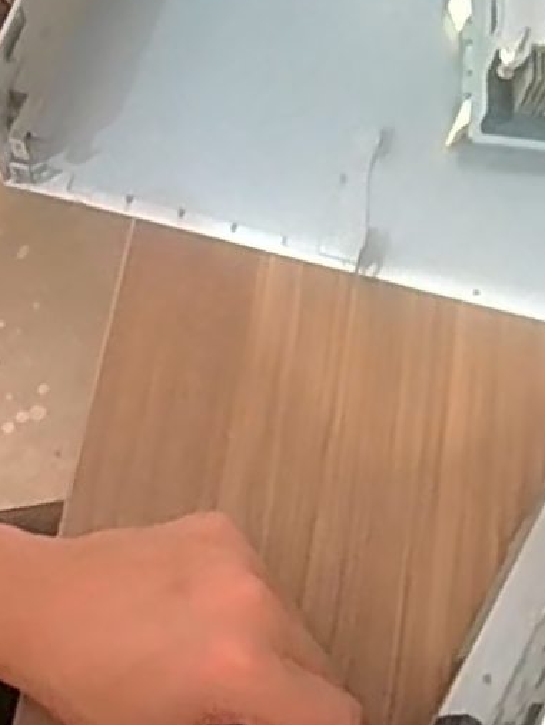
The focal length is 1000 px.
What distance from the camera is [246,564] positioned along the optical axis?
0.343 meters

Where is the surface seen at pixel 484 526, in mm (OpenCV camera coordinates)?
(80, 62, 404)

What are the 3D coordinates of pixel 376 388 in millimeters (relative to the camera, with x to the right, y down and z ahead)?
(42, 10, 422)

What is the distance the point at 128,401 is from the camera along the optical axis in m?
0.410

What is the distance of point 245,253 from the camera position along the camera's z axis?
1.441 feet

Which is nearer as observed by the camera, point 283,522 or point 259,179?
point 283,522

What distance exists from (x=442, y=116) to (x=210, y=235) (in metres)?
0.125

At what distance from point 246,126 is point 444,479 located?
18.0 cm

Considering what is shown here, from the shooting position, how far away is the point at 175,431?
40.8 cm

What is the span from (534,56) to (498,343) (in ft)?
0.412

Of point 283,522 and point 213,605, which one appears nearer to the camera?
point 213,605

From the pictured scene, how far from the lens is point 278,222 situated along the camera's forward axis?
442 millimetres

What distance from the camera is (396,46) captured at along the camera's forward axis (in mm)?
481

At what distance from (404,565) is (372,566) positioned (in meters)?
0.012

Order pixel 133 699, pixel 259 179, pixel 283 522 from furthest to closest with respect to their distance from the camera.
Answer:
pixel 259 179, pixel 283 522, pixel 133 699

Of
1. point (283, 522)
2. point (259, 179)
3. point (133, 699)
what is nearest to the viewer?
point (133, 699)

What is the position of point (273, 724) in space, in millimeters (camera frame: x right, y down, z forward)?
(-1, 113, 328)

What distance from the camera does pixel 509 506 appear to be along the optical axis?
1.334 ft

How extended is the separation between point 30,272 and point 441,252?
83.1 cm

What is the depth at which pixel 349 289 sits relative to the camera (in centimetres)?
43.7

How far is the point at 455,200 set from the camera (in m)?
0.453

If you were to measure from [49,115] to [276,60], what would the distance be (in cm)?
11.2
